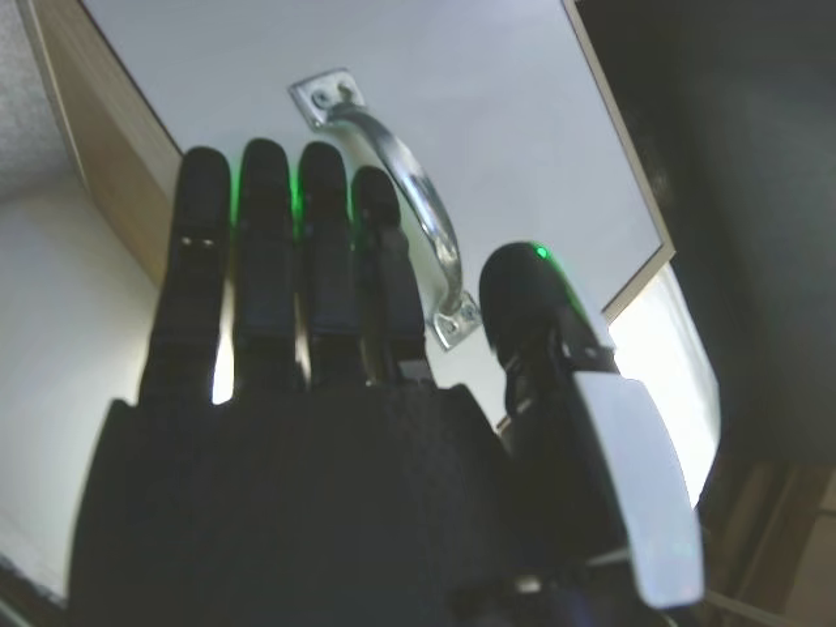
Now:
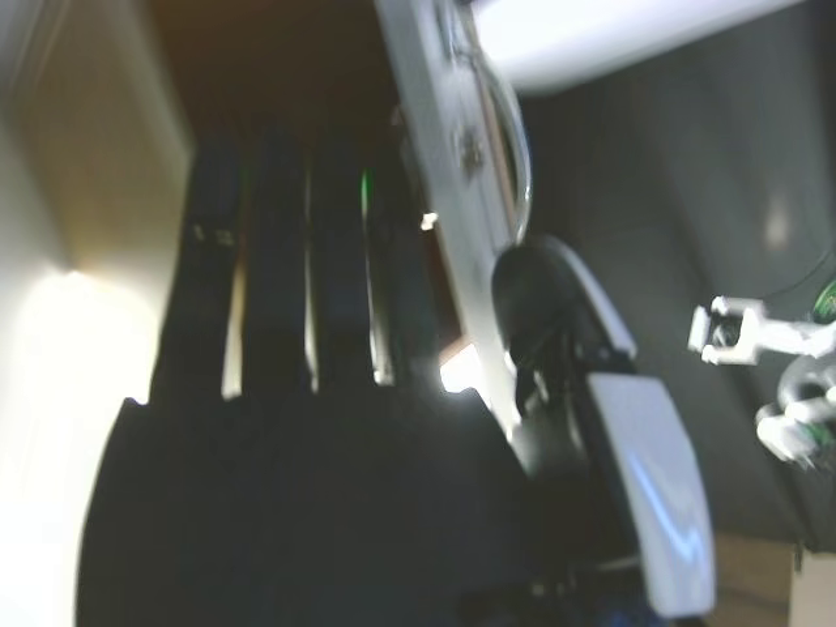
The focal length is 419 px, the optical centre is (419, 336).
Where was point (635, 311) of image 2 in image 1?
[813, 222]
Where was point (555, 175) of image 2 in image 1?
[676, 75]
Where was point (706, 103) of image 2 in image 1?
out of view
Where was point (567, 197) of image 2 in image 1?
[696, 99]
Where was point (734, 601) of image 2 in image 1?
out of view
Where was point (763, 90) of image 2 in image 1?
out of view
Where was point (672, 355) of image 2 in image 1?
out of view
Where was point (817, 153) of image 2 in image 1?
out of view
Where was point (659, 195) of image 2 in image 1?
[829, 62]
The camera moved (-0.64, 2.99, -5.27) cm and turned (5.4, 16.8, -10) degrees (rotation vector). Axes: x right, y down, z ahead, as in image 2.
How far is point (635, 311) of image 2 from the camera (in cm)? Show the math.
Same point in image 1: (813, 222)
Lens distortion: too large to triangulate
Depth by eye ≈ 84.2 cm
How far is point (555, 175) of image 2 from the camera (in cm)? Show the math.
Same point in image 1: (676, 75)
Lens distortion: too large to triangulate
Depth by eye ≈ 84.8 cm
